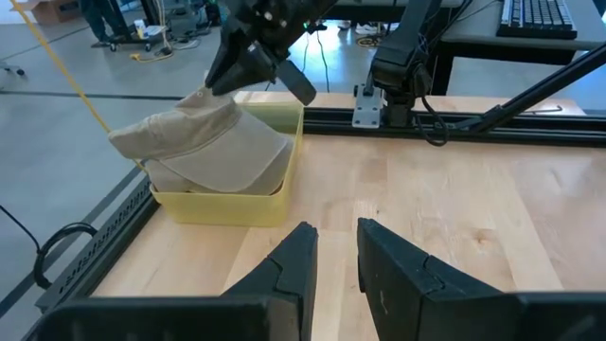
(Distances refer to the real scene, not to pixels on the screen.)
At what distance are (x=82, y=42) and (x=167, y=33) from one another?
1467 mm

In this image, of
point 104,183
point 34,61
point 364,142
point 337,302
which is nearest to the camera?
point 337,302

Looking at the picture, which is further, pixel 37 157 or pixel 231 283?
pixel 37 157

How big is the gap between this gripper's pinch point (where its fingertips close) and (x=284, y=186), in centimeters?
29.7

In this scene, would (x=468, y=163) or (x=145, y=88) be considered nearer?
(x=468, y=163)

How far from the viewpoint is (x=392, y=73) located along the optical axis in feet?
1.67

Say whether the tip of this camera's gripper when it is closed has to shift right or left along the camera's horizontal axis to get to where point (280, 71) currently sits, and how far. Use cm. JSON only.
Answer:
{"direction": "left", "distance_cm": 3.6}

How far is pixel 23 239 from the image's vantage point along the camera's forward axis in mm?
1666

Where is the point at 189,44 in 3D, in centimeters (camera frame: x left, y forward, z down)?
(156.6, 412.6, -174.2)

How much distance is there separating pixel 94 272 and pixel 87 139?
258.6 centimetres

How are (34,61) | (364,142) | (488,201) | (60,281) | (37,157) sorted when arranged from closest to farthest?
(60,281)
(488,201)
(364,142)
(37,157)
(34,61)

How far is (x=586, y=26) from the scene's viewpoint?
734 mm

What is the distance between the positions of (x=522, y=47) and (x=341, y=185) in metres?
0.62

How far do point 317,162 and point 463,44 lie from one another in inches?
22.28

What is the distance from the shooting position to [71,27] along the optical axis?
16.449 ft

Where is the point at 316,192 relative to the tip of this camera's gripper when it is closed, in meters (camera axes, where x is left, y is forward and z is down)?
(-0.007, 0.370, 0.011)

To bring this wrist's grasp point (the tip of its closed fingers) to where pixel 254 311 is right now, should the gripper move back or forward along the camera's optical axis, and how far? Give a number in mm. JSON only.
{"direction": "back", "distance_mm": 74}

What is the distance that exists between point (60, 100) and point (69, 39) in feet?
8.31

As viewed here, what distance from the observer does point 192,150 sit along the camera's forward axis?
41.6 cm

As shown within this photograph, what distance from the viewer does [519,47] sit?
29.11 inches

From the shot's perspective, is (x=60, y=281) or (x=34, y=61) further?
(x=34, y=61)

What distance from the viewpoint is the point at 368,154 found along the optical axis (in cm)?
54.5

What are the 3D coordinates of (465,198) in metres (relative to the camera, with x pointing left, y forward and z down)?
(-0.234, 0.446, 0.036)

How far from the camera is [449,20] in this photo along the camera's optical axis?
0.82 m

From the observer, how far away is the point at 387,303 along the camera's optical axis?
0.253 ft

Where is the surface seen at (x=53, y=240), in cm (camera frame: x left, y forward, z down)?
(100.4, 120.6, 26.5)

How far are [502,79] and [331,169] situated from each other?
2.46 m
